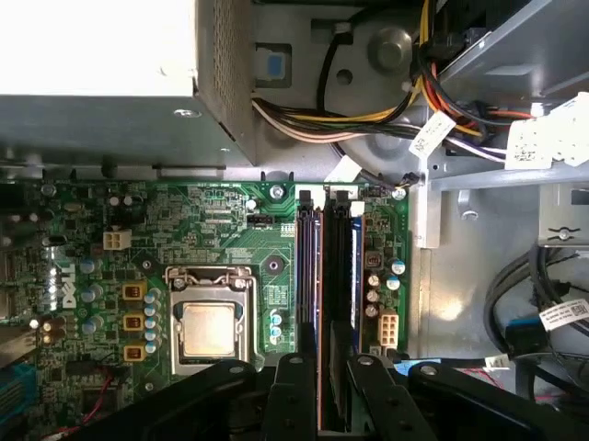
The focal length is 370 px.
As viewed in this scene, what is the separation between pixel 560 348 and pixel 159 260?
0.259 m

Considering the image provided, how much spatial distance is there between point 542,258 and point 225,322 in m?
0.192

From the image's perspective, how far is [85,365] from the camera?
21.4 cm

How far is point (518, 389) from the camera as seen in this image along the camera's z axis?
20.3 centimetres

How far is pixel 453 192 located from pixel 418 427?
18.9cm

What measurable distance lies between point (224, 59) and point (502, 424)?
4.59 inches

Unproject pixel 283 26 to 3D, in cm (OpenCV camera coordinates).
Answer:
(-0.7, -11.9, 21.7)

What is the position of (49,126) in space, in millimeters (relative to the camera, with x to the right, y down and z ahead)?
(-69, -27, 101)

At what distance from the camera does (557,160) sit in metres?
0.109

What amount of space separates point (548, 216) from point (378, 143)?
9.9cm

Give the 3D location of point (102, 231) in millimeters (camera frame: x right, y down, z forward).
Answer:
(-113, 4, 213)

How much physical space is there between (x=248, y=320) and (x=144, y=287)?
0.209 feet

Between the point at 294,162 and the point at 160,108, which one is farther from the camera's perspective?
the point at 294,162

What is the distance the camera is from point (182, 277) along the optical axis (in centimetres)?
21.2

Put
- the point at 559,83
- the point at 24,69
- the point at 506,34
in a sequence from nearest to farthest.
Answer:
the point at 24,69 < the point at 506,34 < the point at 559,83

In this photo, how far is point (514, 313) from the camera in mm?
241

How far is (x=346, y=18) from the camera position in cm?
21.8

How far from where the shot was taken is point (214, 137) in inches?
4.57

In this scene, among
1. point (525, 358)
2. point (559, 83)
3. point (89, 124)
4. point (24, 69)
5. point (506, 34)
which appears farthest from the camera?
point (525, 358)

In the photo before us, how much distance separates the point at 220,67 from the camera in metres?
0.098

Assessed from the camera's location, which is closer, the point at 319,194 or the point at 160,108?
the point at 160,108

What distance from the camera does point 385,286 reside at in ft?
0.710

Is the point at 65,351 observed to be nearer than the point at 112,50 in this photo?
No
